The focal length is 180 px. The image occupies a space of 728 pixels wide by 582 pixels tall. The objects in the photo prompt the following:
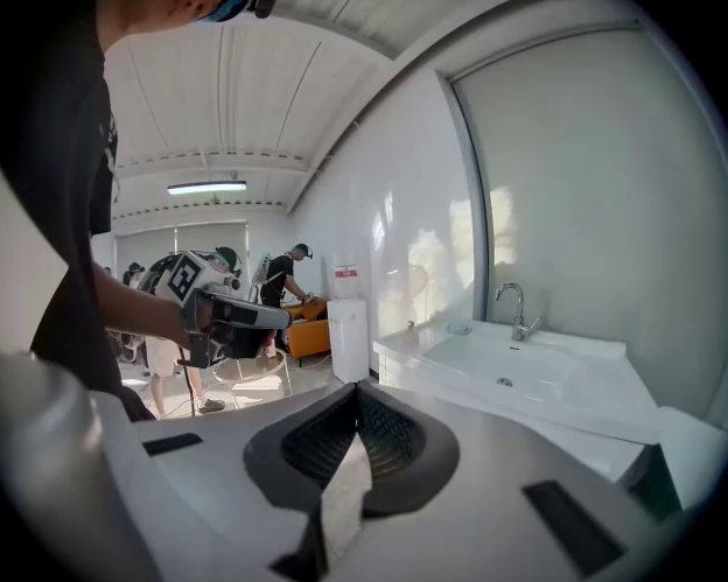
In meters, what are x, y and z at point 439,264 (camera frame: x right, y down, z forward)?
(0.449, -0.161, 1.004)

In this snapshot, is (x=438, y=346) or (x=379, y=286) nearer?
(x=438, y=346)

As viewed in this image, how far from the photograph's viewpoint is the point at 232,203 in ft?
9.84

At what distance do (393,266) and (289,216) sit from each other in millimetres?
3458

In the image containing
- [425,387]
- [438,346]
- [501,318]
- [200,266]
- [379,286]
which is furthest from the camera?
[379,286]

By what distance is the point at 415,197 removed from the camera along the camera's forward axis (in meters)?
1.08

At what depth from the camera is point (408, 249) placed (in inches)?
46.68

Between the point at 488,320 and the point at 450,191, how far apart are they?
0.77 meters

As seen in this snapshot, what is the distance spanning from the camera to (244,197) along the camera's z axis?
291.8cm

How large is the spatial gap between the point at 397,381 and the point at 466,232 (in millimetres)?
821

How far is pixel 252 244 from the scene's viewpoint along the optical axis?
133.29 inches

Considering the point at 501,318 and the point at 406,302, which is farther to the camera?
the point at 406,302

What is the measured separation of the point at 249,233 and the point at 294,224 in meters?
1.02

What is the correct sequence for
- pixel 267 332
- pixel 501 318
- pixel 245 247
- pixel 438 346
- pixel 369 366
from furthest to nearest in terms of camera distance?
pixel 245 247, pixel 369 366, pixel 501 318, pixel 438 346, pixel 267 332

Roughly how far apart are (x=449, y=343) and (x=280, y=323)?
0.76 m

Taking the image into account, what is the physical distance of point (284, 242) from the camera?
3.71m

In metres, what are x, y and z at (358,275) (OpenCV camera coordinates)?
(-0.048, -0.139, 1.608)

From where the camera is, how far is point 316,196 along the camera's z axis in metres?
2.49

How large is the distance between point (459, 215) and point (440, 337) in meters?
0.66

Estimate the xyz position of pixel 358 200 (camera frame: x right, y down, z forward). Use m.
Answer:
(-0.049, -0.887, 1.608)

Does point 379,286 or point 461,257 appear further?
point 379,286

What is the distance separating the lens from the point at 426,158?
954 mm

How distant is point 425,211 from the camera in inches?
40.70
